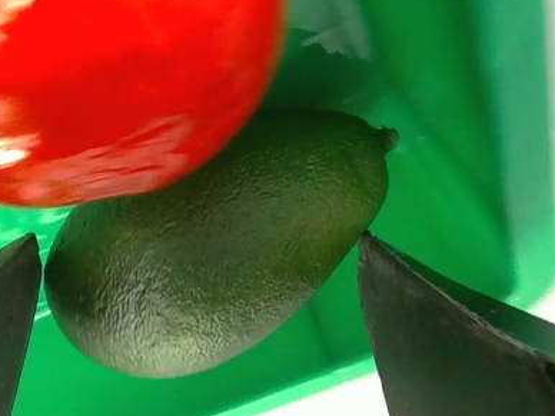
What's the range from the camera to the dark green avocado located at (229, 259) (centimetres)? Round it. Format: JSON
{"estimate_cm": 13}
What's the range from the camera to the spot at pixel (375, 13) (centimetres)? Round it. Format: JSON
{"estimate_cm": 14}
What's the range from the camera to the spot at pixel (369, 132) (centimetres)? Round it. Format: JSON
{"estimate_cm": 15}
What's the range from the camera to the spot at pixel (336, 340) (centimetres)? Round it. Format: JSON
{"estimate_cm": 17}
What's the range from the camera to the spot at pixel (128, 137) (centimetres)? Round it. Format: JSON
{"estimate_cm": 8}
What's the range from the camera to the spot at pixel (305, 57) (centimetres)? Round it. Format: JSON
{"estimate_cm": 15}
